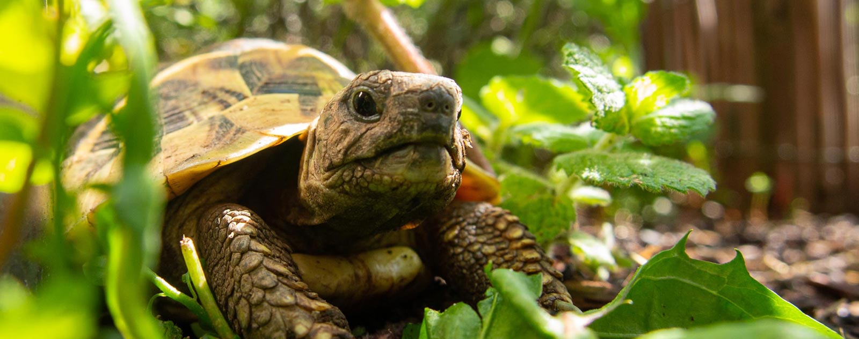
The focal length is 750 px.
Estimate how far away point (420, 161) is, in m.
0.180
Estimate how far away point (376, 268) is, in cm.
22.5
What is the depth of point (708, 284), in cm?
18.3
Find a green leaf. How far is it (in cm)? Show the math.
Location: (635, 171)
Endpoints: (554, 161), (714, 181)
Size in the image = √((714 − 554)² + (181 − 161)²) = 161 px
True size ≈ 4.5 cm
Depth = focal length × true size ÷ size in the image = 750 × 4.5 ÷ 161 = 21.0 cm
